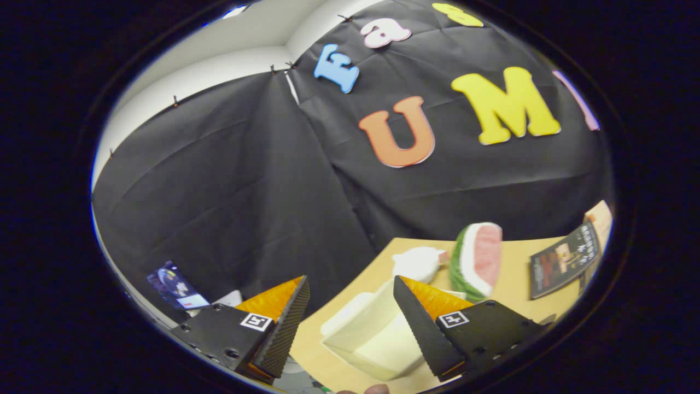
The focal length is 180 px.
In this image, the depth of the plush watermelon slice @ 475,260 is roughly 338 mm.
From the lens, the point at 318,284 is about 914 mm away.
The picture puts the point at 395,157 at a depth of 756 mm.
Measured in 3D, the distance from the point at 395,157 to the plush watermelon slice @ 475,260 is 583 mm.
